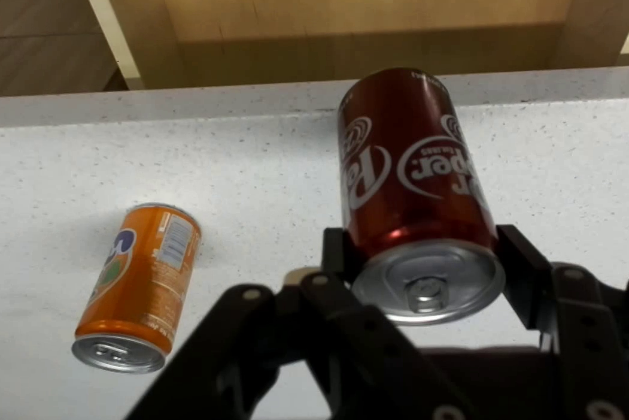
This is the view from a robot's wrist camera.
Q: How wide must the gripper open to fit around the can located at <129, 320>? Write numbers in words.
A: Fifty-five millimetres
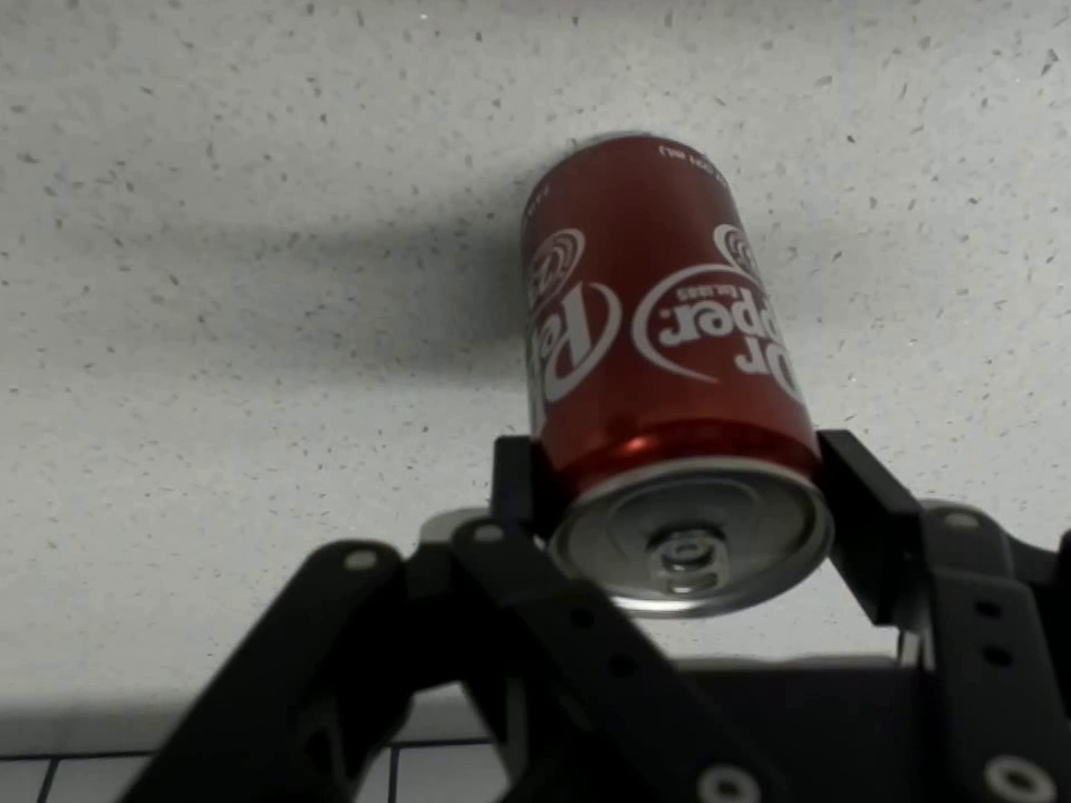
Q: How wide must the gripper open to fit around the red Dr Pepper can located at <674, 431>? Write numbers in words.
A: Fifty-two millimetres
